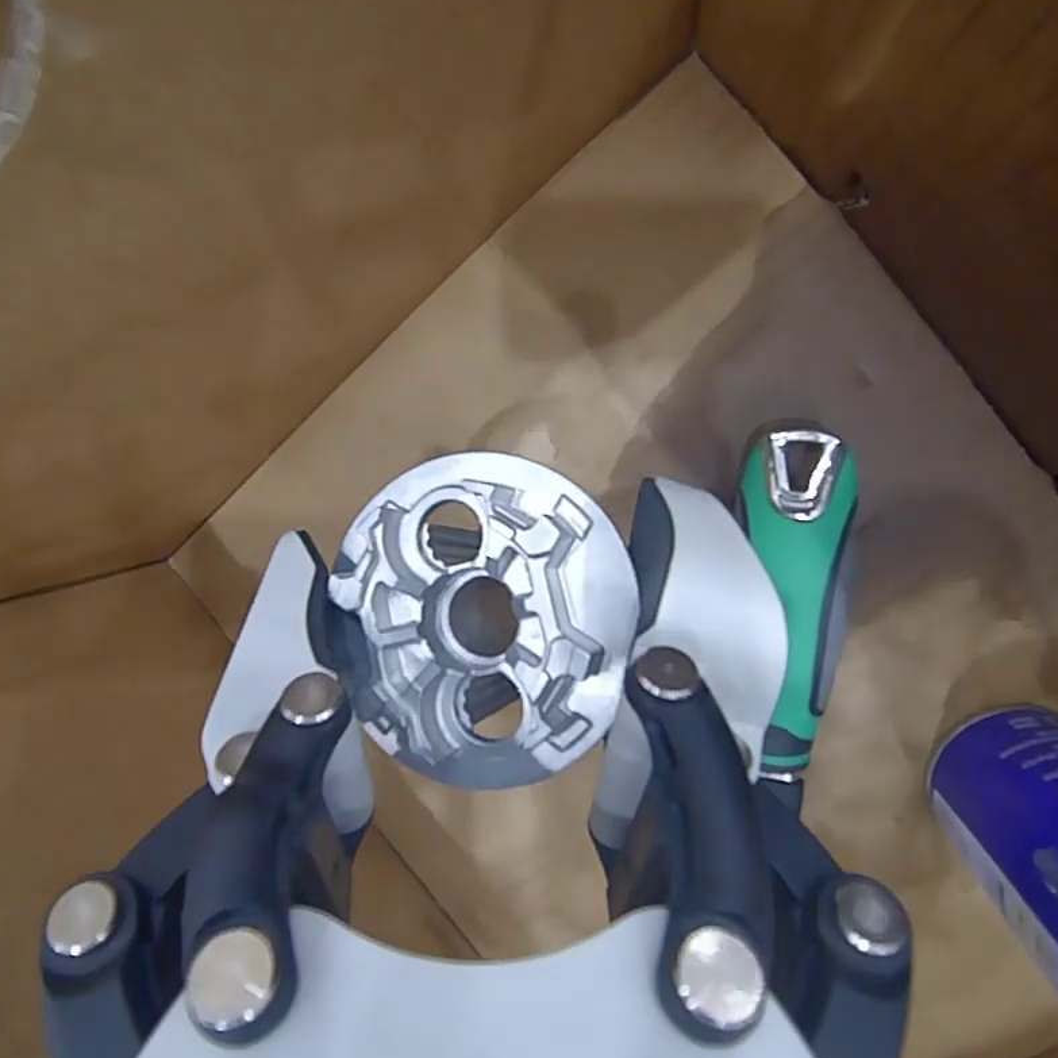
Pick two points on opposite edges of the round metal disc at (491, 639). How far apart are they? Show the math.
Actual size ≈ 5.5 cm
Endpoints: (457, 455), (519, 784)
Size in the image = sqrt((519 - 457)^2 + (784 - 455)^2) = 335 px
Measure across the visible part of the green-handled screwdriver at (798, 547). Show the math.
Actual size ≈ 8.4 cm
Endpoints: (798, 427), (798, 769)
Size in the image = 769 - 427 = 342 px
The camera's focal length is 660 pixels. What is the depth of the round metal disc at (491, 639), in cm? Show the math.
Distance from the camera = focal length * actual size / size in the image = 660 * 5.5 / 335 = 10.8 cm
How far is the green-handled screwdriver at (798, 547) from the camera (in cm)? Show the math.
Distance from the camera = focal length * actual size / size in the image = 660 * 8.4 / 342 = 16.2 cm
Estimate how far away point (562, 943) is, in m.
0.205
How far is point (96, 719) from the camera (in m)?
0.160
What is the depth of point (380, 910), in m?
0.193
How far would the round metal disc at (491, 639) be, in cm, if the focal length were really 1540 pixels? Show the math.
Distance from the camera = focal length * actual size / size in the image = 1540 * 5.5 / 335 = 25.3 cm
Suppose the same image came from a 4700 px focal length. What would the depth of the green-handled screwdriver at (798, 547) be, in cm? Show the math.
Distance from the camera = focal length * actual size / size in the image = 4700 * 8.4 / 342 = 115.4 cm
